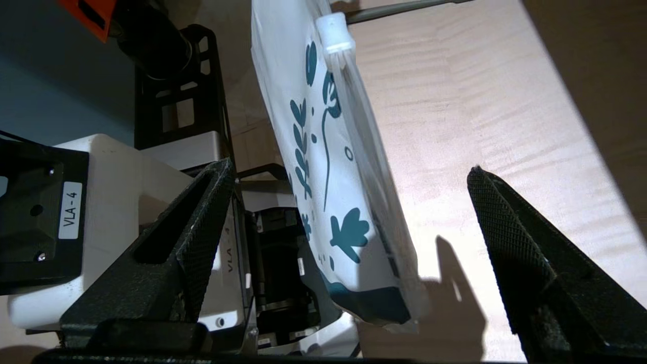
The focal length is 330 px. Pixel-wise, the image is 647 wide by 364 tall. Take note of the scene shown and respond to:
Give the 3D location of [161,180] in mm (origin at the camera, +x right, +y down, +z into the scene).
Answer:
(-165, -1, 323)

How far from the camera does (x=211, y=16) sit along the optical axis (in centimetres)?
154.8

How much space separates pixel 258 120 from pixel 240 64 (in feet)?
0.994

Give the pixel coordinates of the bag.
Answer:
(323, 152)

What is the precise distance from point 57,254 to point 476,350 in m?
0.285

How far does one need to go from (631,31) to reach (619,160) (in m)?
0.114

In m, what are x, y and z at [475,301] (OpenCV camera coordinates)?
(0.107, 0.086, 0.233)

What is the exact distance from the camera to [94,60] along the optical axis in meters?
0.948

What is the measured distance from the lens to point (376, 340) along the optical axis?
0.242 meters

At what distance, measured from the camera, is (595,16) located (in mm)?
275

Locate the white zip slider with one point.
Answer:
[334, 33]

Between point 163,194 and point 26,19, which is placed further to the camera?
point 26,19

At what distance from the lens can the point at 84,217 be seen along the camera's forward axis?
0.223 m

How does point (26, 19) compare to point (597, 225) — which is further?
point (26, 19)

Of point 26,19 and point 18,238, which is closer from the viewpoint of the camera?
point 18,238

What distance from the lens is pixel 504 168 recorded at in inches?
10.06

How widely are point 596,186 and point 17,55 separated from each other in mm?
1108

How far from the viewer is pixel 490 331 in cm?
22.5

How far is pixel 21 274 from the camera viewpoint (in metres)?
0.190
